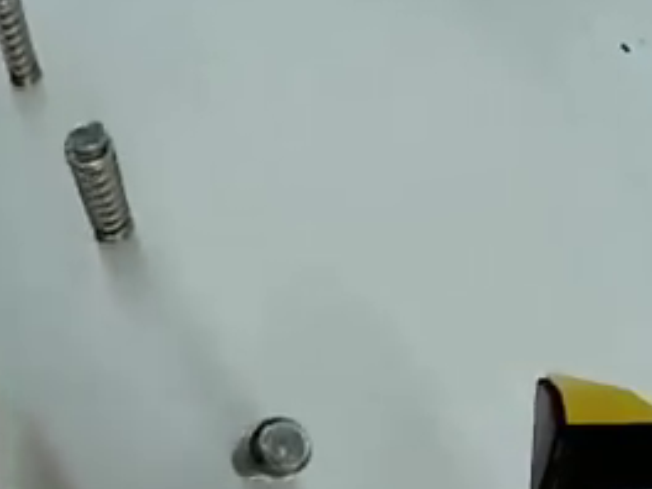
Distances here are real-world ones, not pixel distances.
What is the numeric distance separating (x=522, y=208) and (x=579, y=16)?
219 millimetres

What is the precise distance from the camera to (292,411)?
170mm

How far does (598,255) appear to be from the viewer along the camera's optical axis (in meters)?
0.230

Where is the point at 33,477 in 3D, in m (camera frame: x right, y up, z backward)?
(-0.089, -0.080, -0.139)

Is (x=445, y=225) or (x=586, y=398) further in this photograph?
(x=445, y=225)

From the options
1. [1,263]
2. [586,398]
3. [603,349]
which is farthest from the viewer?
[603,349]

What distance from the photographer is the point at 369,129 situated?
23.8cm

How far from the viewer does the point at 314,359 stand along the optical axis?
0.594 feet

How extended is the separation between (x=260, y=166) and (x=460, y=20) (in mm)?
178

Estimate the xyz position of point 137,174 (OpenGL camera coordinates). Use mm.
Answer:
(-76, 28, -201)

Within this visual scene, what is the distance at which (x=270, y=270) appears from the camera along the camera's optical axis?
19.4cm

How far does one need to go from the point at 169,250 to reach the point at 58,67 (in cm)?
11.7

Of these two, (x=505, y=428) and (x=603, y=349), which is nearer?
(x=505, y=428)

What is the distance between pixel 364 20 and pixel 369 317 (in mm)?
178

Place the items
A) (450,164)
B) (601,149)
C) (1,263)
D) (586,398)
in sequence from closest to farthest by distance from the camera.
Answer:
(586,398) < (1,263) < (450,164) < (601,149)

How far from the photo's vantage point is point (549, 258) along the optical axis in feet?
0.734

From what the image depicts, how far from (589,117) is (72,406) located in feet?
0.986

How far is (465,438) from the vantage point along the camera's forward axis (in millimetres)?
177

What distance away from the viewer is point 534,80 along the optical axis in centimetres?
28.7

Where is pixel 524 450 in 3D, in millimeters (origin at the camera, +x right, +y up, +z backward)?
(76, -79, -178)

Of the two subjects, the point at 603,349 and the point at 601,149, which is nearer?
the point at 603,349

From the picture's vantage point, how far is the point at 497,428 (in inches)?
7.12

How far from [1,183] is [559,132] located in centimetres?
28.0
